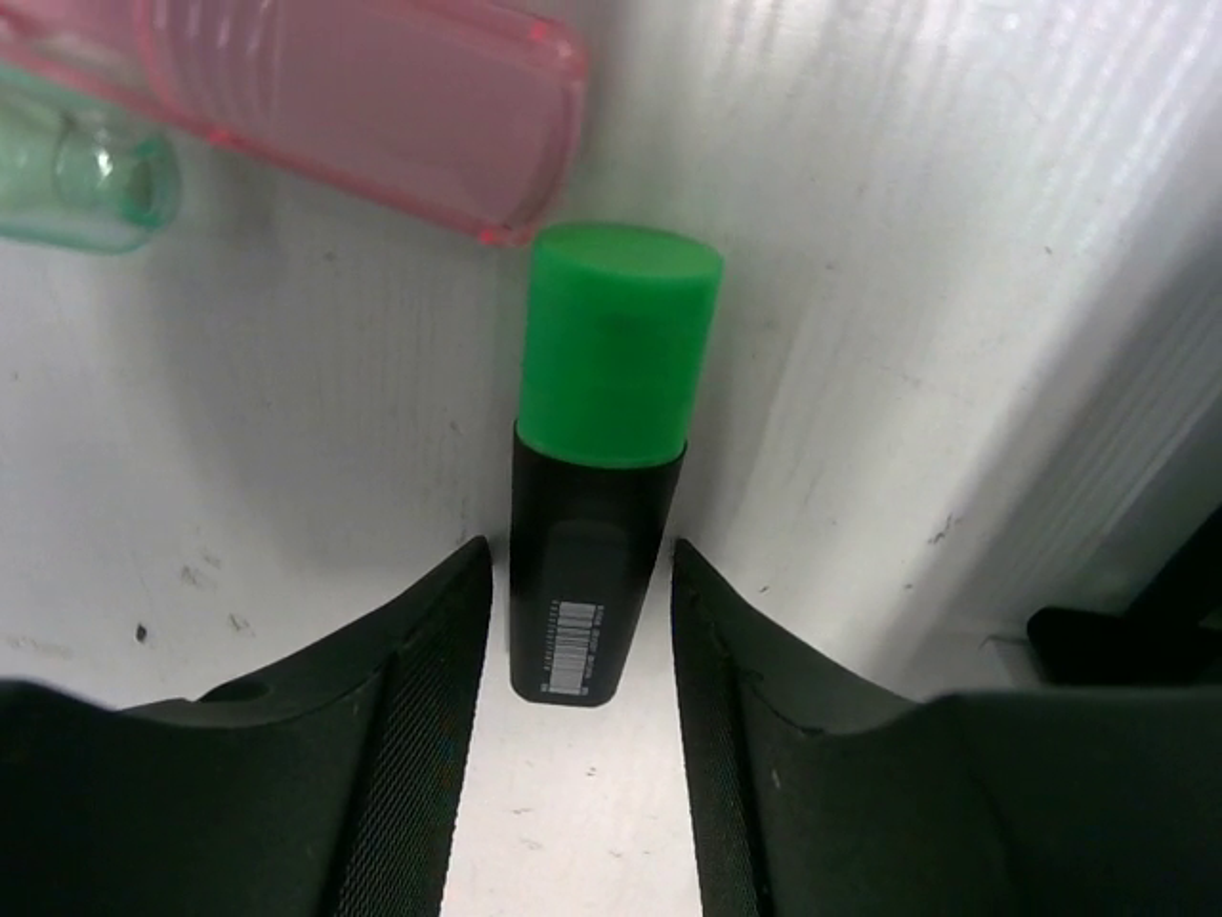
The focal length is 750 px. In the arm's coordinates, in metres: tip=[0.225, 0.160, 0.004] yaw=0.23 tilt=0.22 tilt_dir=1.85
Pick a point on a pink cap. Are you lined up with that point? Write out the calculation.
Pink cap: at (430, 106)
Where the gripper would land: (579, 553)
Offset right in the picture ≈ -0.015 m
Offset up in the picture ≈ 0.085 m
Picture right, in the arm's axes = (cos(yaw), sin(yaw)) = (cos(0.23), sin(0.23)) = (0.974, 0.228)
Picture up, in the arm's axes = (-sin(yaw), cos(yaw)) = (-0.228, 0.974)
Move = offset right · picture right + offset up · picture up = -0.015 · (0.974, 0.228) + 0.085 · (-0.228, 0.974) = (-0.034, 0.079) m
Target = tip + move = (0.225, 0.160) + (-0.034, 0.079) = (0.191, 0.239) m
Distance to move = √((-0.034)² + 0.079²) = 0.086 m
Lined up (within 0.02 m)? 0.086 ≥ 0.02, so no
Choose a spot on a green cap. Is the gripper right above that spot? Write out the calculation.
Green cap: at (621, 295)
Where the gripper would land: (579, 553)
Offset right in the picture ≈ 0.008 m
Offset up in the picture ≈ 0.064 m
Picture right, in the arm's axes = (cos(yaw), sin(yaw)) = (cos(0.23), sin(0.23)) = (0.974, 0.228)
Picture up, in the arm's axes = (-sin(yaw), cos(yaw)) = (-0.228, 0.974)
Move = offset right · picture right + offset up · picture up = 0.008 · (0.974, 0.228) + 0.064 · (-0.228, 0.974) = (-0.007, 0.064) m
Target = tip + move = (0.225, 0.160) + (-0.007, 0.064) = (0.218, 0.224) m
Distance to move = √((-0.007)² + 0.064²) = 0.064 m
Lined up (within 0.02 m)? 0.064 ≥ 0.02, so no
